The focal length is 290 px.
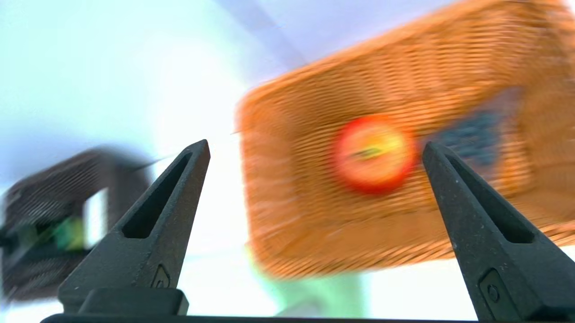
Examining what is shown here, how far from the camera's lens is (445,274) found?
28.4 centimetres

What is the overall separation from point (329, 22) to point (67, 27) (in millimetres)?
210

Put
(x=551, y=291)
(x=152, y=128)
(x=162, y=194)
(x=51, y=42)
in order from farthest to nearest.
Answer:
(x=152, y=128)
(x=51, y=42)
(x=162, y=194)
(x=551, y=291)

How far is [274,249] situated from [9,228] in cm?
51.3

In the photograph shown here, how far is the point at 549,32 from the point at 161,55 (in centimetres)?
31.9

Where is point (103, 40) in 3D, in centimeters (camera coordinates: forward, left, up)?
(24.1, 15.6, 10.3)

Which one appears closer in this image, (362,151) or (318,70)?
(362,151)

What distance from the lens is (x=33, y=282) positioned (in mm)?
477

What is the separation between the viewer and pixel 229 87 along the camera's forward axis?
1.071 ft

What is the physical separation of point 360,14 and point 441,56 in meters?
0.093

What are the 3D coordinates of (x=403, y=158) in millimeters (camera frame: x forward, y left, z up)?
(252, -98, 5)

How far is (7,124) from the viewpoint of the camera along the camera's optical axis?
351 millimetres

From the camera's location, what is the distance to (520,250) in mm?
70

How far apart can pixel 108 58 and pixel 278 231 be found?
0.230 meters

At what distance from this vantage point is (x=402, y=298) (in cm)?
29.6

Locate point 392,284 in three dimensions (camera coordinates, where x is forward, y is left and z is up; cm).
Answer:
(30.4, -10.7, -12.7)

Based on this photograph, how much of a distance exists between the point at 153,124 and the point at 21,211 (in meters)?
0.353

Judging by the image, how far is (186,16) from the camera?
0.228 m

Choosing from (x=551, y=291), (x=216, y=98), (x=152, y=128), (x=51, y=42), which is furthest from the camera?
(x=152, y=128)

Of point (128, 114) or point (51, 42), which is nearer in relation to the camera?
point (51, 42)

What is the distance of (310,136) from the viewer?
37.0cm

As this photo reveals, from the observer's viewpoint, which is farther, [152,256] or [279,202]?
[279,202]

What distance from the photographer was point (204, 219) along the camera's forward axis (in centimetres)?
43.9
